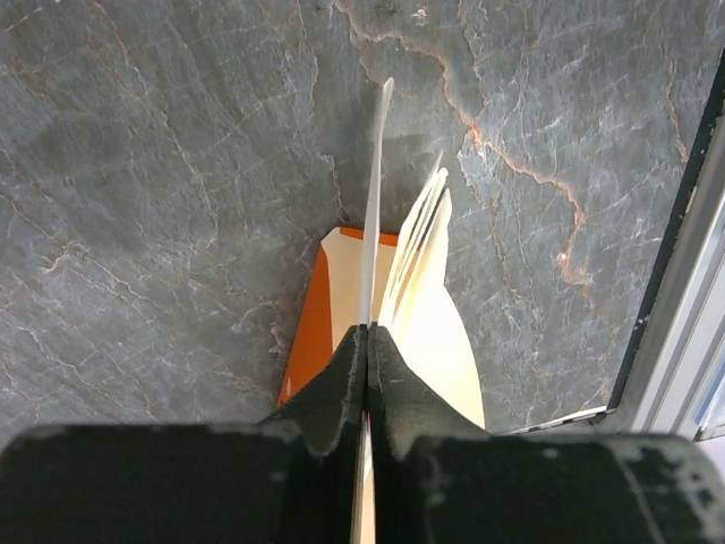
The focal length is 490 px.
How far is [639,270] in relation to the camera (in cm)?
28.8

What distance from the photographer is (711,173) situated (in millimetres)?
263

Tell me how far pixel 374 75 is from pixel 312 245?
0.269 feet

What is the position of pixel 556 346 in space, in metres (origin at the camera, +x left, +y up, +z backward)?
(-0.125, -0.048, -0.311)

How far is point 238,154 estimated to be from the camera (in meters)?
0.205

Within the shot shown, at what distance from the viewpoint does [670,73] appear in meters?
0.221

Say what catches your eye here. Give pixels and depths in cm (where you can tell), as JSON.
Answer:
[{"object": "coffee filter", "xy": [375, 193]}, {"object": "orange wrapper", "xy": [306, 340], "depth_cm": 24.3}]

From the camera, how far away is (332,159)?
21.3 centimetres

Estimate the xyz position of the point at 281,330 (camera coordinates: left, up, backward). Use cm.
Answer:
(4.3, -3.1, -26.1)

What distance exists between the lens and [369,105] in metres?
0.203

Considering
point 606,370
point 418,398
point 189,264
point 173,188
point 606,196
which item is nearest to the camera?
point 418,398

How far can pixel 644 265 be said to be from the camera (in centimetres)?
28.6

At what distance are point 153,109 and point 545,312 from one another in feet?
0.766

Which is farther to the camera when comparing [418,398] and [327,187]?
[327,187]

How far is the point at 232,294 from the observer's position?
0.242 metres

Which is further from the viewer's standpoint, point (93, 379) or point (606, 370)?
point (606, 370)

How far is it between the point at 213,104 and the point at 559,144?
157mm

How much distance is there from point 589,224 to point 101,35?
23.9 centimetres
